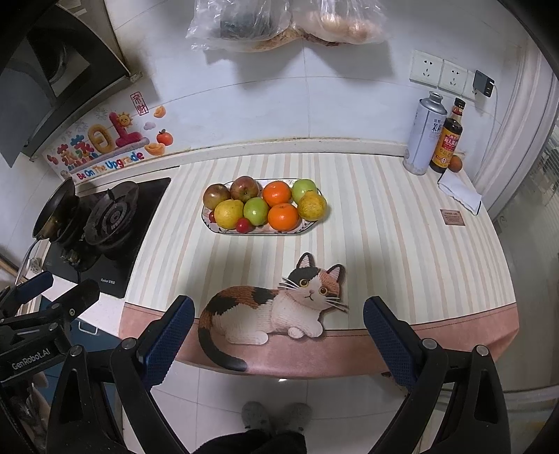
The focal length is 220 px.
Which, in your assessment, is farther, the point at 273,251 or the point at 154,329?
the point at 273,251

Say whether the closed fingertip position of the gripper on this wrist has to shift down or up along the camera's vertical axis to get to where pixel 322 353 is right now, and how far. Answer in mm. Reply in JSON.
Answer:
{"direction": "down", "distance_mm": 162}

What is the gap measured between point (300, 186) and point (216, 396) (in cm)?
114.5

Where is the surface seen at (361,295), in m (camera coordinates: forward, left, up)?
(0.373, -0.155, -0.108)

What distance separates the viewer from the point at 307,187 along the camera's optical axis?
0.445 meters

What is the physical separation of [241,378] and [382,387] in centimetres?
75.7

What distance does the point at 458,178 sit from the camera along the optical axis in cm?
47.3

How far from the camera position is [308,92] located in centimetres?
44.8

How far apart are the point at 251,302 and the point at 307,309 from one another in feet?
0.351

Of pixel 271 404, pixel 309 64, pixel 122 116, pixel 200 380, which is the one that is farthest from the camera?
pixel 200 380

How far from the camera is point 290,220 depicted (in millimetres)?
419

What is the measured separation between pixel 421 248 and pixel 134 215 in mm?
780

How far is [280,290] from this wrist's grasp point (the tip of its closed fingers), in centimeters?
27.7

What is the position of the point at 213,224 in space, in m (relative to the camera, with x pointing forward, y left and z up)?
(0.476, 0.145, 0.029)

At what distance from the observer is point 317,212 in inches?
15.65

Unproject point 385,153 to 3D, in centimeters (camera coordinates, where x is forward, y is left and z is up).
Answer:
(56.1, -32.5, 25.6)

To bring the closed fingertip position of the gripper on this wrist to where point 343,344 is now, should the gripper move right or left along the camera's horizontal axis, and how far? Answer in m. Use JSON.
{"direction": "right", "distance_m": 0.112}

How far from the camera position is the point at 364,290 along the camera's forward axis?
0.377 metres

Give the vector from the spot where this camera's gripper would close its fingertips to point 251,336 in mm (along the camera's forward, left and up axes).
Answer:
(228, 48, -141)

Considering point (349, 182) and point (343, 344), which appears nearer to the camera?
point (343, 344)

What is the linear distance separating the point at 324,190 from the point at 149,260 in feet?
1.545

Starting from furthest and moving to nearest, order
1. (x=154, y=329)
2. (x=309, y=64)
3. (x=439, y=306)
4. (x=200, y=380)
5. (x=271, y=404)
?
(x=200, y=380) > (x=271, y=404) > (x=309, y=64) > (x=439, y=306) > (x=154, y=329)

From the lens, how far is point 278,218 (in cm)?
42.0

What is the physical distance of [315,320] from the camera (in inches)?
14.14

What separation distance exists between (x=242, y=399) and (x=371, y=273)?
3.306ft

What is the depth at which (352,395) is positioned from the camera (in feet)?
2.779

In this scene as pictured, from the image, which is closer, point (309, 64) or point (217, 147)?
point (309, 64)
